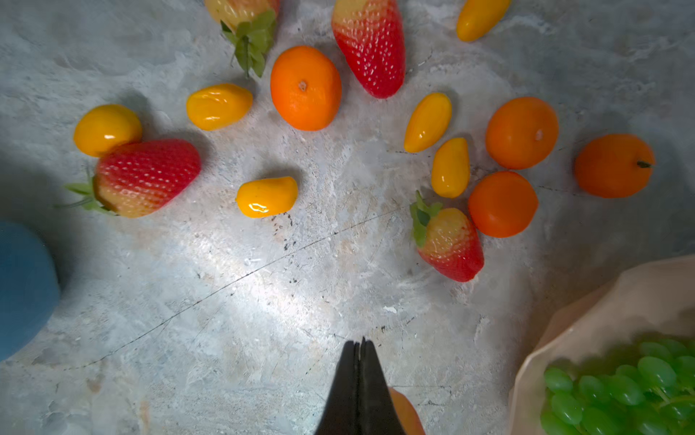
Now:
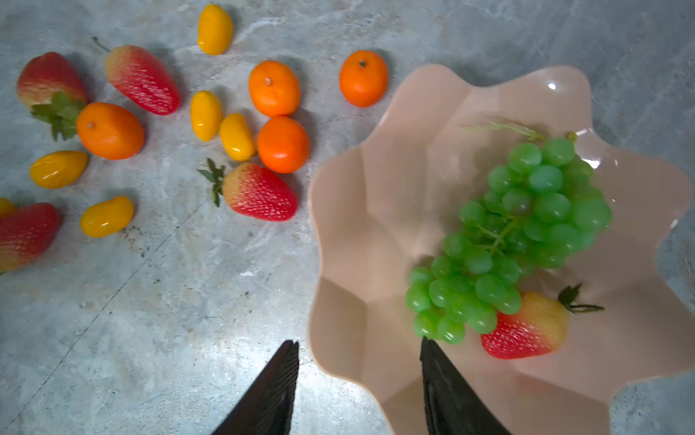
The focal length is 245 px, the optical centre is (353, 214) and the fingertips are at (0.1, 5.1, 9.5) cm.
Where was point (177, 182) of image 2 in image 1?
[352, 182]
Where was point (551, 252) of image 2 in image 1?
out of view
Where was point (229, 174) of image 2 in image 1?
[436, 216]
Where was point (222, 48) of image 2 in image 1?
[476, 37]
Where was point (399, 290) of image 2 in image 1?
[533, 385]
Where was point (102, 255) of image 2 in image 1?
[238, 228]
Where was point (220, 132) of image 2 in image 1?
[437, 153]
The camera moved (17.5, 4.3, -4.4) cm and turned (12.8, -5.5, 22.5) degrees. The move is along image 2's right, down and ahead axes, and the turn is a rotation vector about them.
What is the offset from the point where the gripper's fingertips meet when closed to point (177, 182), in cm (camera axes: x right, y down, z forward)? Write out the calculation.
Match in image 1: (352, 182)
Lens distortion: small
Without the rotation = (352, 182) rotated by (-12.8, 5.5, -22.5) degrees = (374, 234)
Disparity in x = 374 - 177 = 197 px
Pixels from centre = 374 - 353 = 21 px
Depth = (focal length * move right - pixels from centre * move ahead) / disparity = (245 * 17.5 - 21 * (-4.4)) / 197 = (4287.5 - (-92.4)) / 197 = 4379.9 / 197 = 22.2 cm
Right of the camera: about -16.0 cm
Down from the camera: about -2.7 cm
From the fingertips = (right, down, depth) - fingertips = (-16.0, -2.7, 22.2) - (0.1, 5.1, 9.5) = (-16.1, -7.8, 12.7) cm
Between the fingers? no
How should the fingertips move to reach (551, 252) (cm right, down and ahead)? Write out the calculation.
Match in image 1: out of view, so can't triangulate
Depth by eye: about 15.9 cm
Right of the camera: about 12.9 cm
Down from the camera: about 2.3 cm
From the fingertips = (right, down, depth) - fingertips = (12.9, 2.3, 15.9) - (0.1, 5.1, 9.5) = (12.8, -2.8, 6.4) cm
Between the fingers? no
